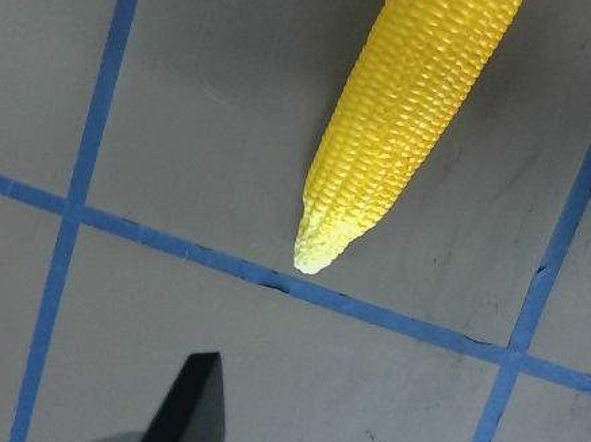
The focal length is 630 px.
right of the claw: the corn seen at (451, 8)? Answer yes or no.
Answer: Yes
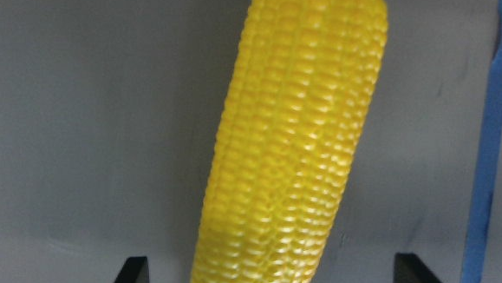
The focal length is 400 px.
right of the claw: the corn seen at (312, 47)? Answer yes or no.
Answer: Yes
